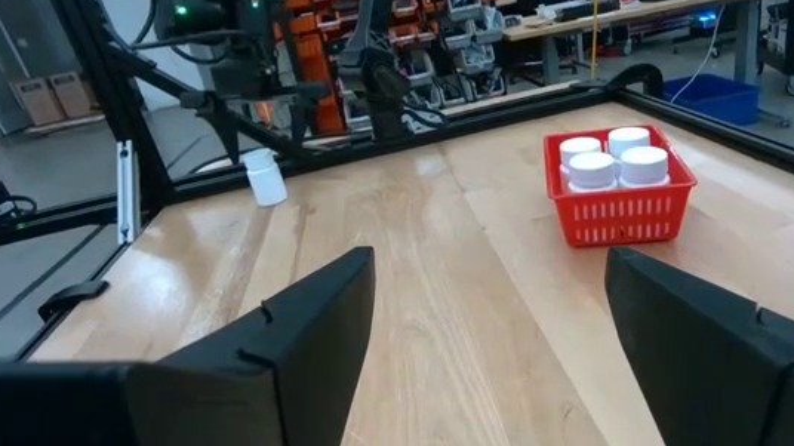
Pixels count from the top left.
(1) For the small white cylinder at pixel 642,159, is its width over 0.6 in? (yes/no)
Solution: yes
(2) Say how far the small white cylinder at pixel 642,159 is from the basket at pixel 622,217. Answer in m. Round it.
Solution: 0.05
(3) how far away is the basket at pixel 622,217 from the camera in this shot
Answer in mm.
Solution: 392
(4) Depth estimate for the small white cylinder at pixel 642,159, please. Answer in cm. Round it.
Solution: 39
